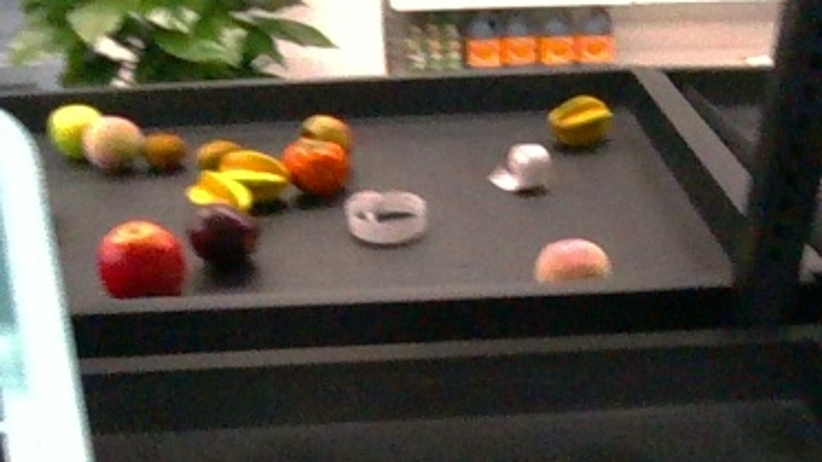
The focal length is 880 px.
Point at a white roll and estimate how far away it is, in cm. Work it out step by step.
Pixel: (385, 217)
Endpoints: (345, 218), (427, 218)
Size in the image = 427 - 345 = 82 px
True size ≈ 10.5 cm
Distance from the camera = focal length × true size / size in the image = 880 × 10.5 / 82 = 112.7 cm
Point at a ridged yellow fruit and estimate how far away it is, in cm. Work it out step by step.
Pixel: (582, 120)
Endpoints: (549, 122), (610, 122)
Size in the image = 610 - 549 = 61 px
True size ≈ 9.6 cm
Distance from the camera = focal length × true size / size in the image = 880 × 9.6 / 61 = 138.5 cm
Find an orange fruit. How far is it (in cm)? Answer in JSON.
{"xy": [314, 164], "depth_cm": 121.3}
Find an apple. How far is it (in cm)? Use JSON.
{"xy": [140, 257], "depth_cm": 98.3}
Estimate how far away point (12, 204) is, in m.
0.354
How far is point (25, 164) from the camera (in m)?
0.362
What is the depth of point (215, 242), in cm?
105.0
